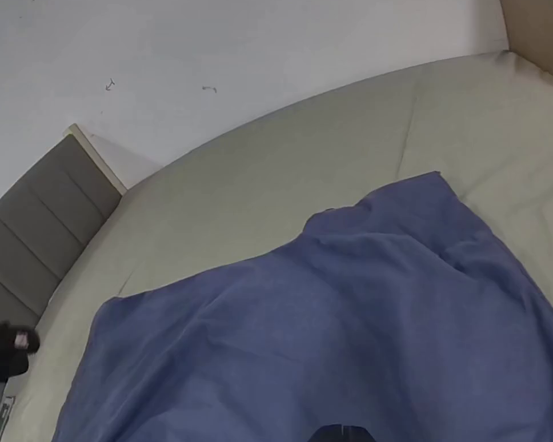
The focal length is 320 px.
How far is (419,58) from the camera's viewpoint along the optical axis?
2.756 ft

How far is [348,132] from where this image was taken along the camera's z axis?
61.1cm

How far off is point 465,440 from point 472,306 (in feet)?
0.34

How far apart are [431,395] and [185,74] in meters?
1.13

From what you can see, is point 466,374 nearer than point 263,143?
Yes

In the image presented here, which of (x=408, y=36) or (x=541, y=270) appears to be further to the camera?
(x=408, y=36)

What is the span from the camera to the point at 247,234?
0.48 metres

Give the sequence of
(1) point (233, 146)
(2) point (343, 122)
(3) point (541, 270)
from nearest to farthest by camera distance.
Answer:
(3) point (541, 270) → (2) point (343, 122) → (1) point (233, 146)

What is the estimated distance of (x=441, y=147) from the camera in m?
0.42

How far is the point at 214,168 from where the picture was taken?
2.740ft

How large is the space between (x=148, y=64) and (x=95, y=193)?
52.0 cm

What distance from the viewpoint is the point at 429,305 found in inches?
8.85

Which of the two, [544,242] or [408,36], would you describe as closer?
[544,242]

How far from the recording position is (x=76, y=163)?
1.15 meters

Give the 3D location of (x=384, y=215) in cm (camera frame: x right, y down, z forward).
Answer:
(11.3, -0.9, 33.1)

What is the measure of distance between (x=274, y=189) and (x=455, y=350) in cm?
41.2

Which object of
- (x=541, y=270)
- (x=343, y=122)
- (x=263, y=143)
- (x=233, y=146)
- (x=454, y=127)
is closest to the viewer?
(x=541, y=270)

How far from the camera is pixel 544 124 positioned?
36.8cm

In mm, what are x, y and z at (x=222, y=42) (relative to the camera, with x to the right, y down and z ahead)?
(-185, -562, 941)

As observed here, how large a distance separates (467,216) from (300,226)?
0.21 meters

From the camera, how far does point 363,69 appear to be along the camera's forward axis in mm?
907

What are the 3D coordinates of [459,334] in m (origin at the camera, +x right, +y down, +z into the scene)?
(0.131, 0.079, 0.197)

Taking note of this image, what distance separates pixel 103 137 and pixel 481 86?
129.7 centimetres
